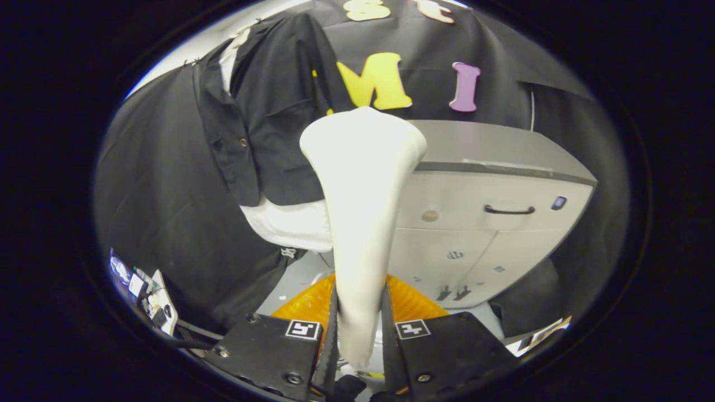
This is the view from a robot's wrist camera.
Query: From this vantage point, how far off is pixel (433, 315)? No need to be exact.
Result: 7 centimetres.
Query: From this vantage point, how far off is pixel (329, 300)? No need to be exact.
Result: 10 centimetres.
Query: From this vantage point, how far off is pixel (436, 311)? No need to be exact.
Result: 8 centimetres.
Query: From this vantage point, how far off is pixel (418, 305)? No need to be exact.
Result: 9 centimetres.
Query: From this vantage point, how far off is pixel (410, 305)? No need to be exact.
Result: 9 centimetres.
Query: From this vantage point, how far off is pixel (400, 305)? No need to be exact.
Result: 9 centimetres.
